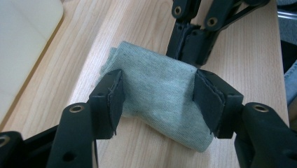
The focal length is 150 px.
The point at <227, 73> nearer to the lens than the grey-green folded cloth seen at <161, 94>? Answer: no
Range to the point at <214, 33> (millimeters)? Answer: The depth of the point at <214, 33> is 94 mm.
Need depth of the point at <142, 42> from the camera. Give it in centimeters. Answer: The estimated depth of the point at <142, 42> from the camera is 14.8 cm.
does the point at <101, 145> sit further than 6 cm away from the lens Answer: yes
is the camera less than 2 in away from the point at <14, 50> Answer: no
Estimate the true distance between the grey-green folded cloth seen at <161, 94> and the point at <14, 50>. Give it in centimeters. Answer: The grey-green folded cloth seen at <161, 94> and the point at <14, 50> are 11.9 cm apart.
